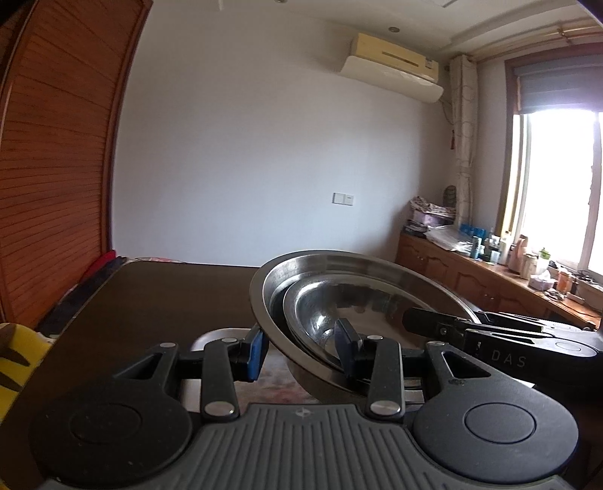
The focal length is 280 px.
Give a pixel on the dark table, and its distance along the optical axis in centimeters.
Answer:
(170,298), 35.4 centimeters

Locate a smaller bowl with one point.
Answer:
[320, 317]

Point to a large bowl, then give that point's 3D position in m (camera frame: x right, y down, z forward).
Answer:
(302,264), at (-0.002, 0.003, 0.203)

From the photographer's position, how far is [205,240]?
6.781 feet

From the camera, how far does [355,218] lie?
87.08 inches

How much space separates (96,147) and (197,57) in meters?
1.38

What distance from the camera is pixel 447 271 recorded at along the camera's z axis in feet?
5.54

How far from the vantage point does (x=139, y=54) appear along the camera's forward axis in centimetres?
149.7

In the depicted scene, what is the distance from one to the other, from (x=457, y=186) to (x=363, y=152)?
0.81 meters

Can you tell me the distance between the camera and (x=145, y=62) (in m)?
1.54

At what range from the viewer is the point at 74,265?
2.555 feet

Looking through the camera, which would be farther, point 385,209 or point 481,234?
point 385,209

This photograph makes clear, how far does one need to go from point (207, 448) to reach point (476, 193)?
7.618 ft

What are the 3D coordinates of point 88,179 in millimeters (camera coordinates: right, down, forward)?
(-844, -314, 811)

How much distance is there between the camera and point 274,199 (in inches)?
81.44

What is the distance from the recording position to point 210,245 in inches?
82.04

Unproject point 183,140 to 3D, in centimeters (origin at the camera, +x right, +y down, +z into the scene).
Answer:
(-90.7, -89.8, 181.3)

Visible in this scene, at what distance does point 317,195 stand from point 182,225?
1.07 metres

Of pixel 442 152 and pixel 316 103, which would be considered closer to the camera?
pixel 316 103

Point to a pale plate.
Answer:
(211,336)
